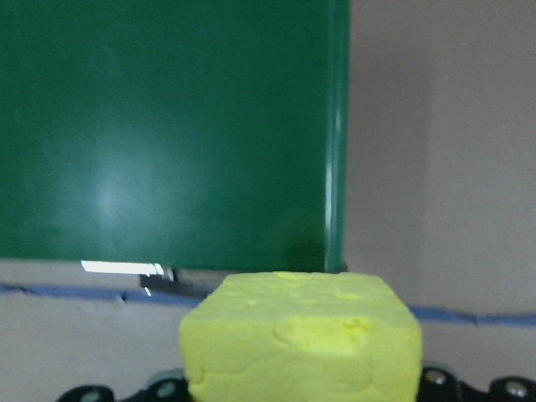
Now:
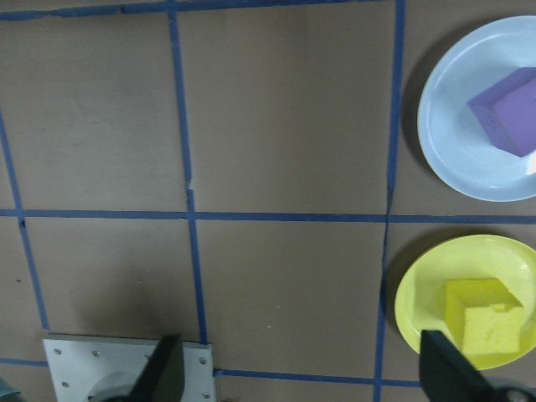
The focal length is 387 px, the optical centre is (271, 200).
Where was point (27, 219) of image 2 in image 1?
out of view
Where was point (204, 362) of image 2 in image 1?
out of view
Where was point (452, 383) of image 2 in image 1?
on the gripper
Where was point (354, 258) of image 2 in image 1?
out of view
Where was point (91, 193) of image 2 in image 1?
out of view
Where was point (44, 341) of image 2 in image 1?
out of view
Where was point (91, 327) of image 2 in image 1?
out of view
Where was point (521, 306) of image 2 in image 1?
out of view
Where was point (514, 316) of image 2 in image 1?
out of view
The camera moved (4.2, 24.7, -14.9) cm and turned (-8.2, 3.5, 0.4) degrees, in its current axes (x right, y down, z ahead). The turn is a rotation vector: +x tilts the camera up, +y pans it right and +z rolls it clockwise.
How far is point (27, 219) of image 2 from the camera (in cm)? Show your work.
In image 1: out of view, so can't triangulate
Depth: about 52.6 cm
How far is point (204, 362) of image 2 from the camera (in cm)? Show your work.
In image 1: out of view, so can't triangulate
Depth: about 55.0 cm
